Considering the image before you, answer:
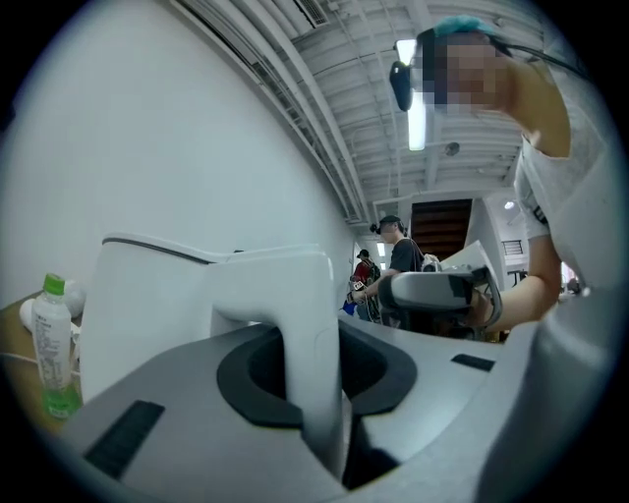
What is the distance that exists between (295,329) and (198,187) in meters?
0.92

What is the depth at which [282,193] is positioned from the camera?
127.9cm

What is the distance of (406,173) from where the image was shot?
6.333ft

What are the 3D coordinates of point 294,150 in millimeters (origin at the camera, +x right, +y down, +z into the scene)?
(-212, -1098, 1470)

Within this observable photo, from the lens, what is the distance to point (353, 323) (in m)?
0.09

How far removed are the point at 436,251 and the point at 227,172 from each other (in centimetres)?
358.3

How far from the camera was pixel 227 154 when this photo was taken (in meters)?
0.79

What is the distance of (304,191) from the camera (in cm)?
160.5

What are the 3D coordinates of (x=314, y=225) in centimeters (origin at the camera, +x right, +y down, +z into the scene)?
(1.9, -28.9, 178.8)

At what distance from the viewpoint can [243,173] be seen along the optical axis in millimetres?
913

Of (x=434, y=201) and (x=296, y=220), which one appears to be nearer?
(x=296, y=220)

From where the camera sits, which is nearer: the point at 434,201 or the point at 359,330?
the point at 359,330

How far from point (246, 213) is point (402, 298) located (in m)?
1.03

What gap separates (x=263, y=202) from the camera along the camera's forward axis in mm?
1085

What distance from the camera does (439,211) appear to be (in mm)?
2191

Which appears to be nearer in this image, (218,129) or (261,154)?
(218,129)

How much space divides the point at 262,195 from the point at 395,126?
1.52 meters
